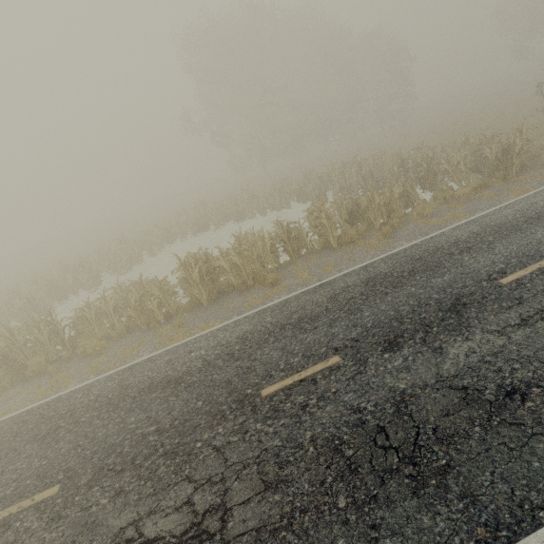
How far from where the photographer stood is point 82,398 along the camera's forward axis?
8290 mm

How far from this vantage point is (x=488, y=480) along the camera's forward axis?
12.0 ft

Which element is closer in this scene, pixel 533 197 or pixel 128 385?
pixel 128 385

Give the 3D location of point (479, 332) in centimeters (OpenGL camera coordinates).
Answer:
(398, -116, -567)

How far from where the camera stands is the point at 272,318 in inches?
343

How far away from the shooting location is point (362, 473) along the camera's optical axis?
4.20 metres

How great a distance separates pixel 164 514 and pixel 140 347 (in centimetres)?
629

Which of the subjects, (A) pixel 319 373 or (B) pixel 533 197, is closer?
(A) pixel 319 373

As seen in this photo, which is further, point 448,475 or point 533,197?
point 533,197

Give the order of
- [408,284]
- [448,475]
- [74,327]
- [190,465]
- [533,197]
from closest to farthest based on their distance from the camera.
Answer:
[448,475] → [190,465] → [408,284] → [533,197] → [74,327]

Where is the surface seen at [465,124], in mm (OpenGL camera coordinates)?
(17428, 13259, -27081)

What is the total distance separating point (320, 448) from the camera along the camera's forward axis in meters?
4.71

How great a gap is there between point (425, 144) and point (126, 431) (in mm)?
26891

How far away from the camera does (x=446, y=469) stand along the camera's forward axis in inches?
154

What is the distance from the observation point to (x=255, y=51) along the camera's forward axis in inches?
1296

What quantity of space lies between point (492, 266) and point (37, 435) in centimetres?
1179

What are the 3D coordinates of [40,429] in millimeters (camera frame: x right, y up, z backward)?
(-5702, -3895, -7620)

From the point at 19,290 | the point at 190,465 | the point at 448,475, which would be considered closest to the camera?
the point at 448,475
